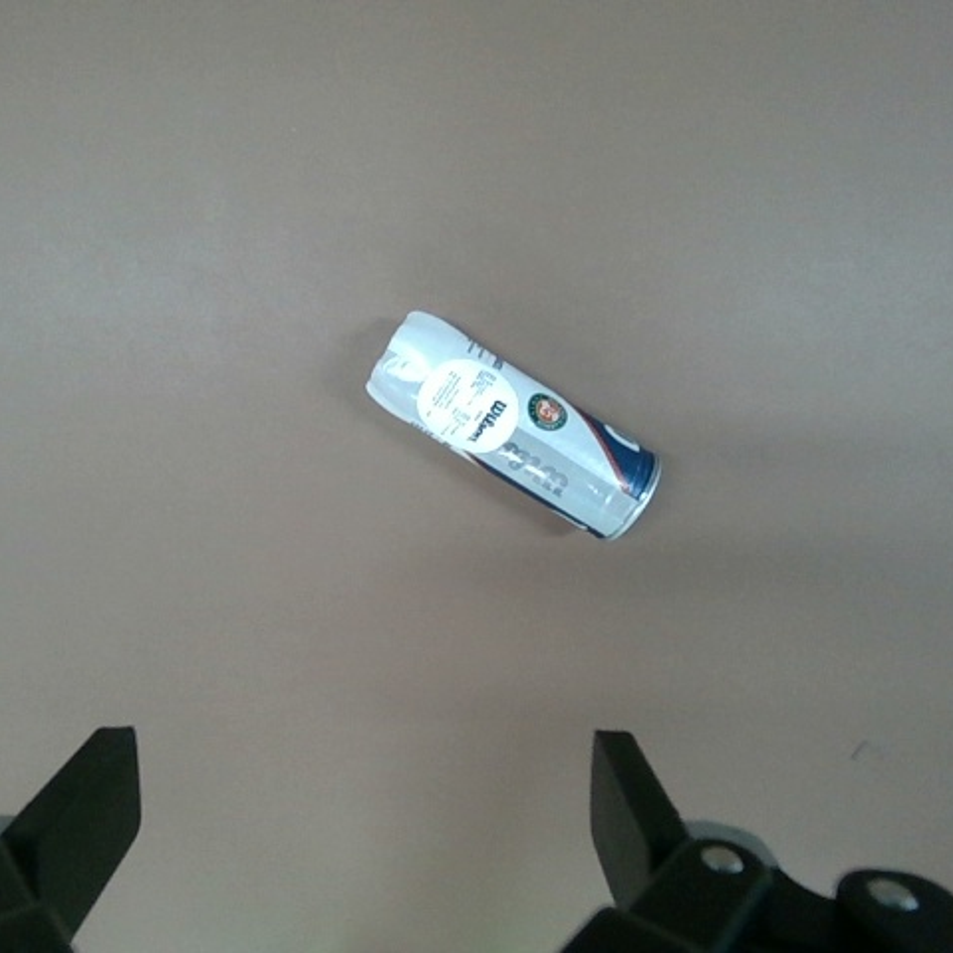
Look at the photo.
Where does the can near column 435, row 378 sit, left or right, with respect to the gripper? Answer in a sentence.
Answer: That's right.
Tell me how much farther the gripper must advance to line up with the can. [millimetres] Tell me briefly.
Answer: About 375 millimetres.
What vertical offset, in the gripper frame, lies between the can and the gripper's approach axis (millimetres)? Tell me briefly.
Answer: Target offset 103 millimetres up.
